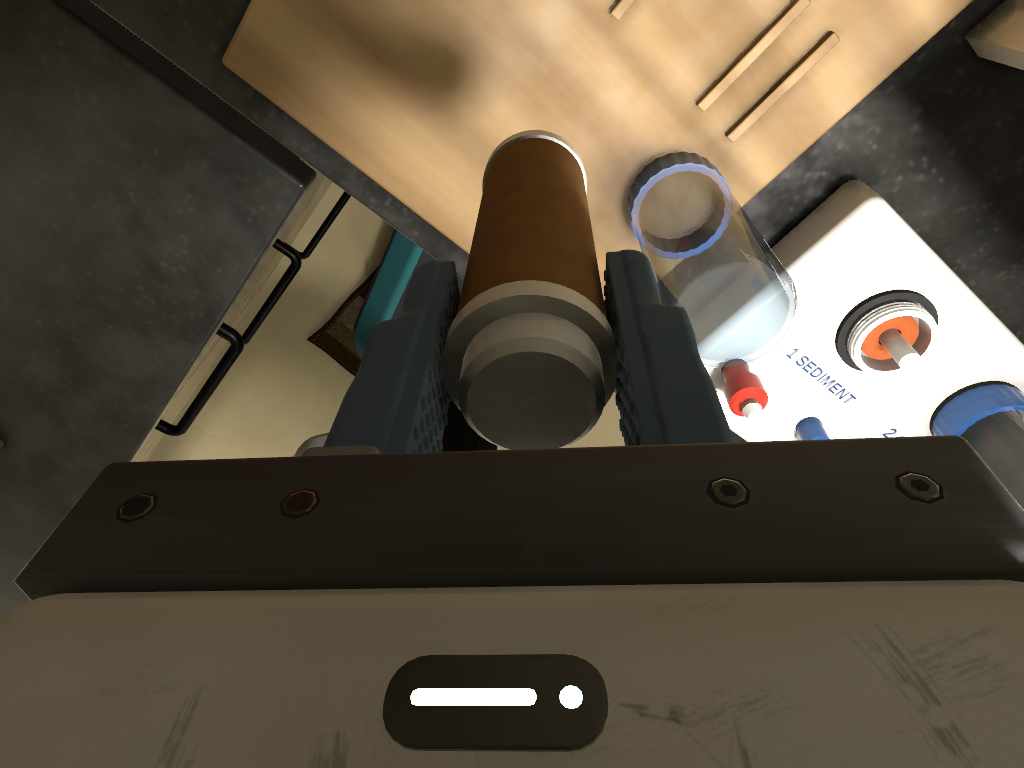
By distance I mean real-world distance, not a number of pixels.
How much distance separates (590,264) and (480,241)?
30 millimetres

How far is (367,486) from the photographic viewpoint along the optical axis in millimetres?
76

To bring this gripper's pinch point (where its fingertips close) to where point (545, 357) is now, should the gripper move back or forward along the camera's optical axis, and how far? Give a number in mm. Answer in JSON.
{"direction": "back", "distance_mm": 45}

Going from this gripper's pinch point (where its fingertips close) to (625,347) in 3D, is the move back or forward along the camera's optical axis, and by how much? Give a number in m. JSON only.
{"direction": "back", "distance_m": 0.043}

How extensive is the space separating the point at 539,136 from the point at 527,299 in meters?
0.11

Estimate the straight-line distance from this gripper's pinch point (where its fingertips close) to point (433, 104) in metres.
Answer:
0.25

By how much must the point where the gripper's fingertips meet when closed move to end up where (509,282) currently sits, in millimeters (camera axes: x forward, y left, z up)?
(-33, 6, -3)

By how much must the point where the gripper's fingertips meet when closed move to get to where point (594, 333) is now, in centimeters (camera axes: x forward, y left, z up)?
(-3.5, -1.2, -1.4)

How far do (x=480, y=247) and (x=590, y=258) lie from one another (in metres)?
0.03

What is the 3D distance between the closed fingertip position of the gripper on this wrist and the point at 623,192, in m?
0.25

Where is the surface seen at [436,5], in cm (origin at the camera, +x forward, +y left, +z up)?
(32.9, 4.0, 20.2)

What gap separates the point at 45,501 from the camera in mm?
599

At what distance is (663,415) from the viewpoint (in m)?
0.10

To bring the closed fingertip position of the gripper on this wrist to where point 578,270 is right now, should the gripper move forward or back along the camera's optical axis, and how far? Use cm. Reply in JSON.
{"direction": "back", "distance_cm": 2.2}

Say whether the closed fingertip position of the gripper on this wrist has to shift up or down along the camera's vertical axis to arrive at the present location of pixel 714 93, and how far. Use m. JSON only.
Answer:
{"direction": "up", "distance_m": 0.137}

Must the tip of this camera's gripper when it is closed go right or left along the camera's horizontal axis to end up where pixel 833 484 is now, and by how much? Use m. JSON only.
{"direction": "right", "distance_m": 0.031}

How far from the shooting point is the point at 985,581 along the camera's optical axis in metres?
0.06

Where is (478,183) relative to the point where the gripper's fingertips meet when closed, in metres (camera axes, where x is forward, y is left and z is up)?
(0.224, 0.026, 0.100)

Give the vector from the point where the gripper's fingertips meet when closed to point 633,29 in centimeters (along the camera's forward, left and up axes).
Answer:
(17.1, -6.0, 16.6)

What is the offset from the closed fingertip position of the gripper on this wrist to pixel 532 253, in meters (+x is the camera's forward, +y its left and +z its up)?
(-0.023, 0.001, 0.005)
